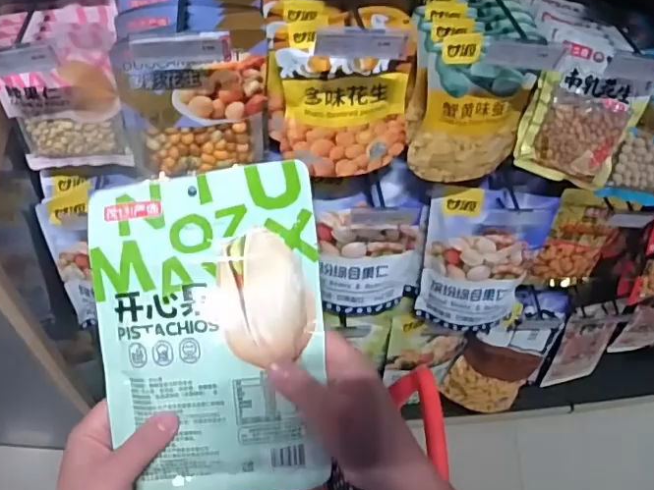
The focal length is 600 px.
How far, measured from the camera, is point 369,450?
1.304 ft

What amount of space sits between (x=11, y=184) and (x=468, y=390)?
3.545 ft

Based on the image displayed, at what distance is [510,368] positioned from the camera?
1.276m

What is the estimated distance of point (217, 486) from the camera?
16.63 inches

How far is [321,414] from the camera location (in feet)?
1.317

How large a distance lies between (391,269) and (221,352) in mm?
683

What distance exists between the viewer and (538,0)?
29.72 inches

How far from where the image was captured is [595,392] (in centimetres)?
150.3

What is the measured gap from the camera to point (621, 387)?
1.489 meters

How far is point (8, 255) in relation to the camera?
86.7 cm

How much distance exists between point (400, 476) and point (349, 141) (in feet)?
1.572

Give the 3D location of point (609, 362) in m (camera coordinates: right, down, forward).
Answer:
(0.769, 0.296, 1.459)

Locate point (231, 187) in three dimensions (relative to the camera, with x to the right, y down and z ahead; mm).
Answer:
(-68, -41, 428)

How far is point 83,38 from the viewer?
62.7 cm

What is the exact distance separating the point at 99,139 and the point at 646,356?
1449 millimetres

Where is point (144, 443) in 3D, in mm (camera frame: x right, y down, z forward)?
(-124, 141, 396)
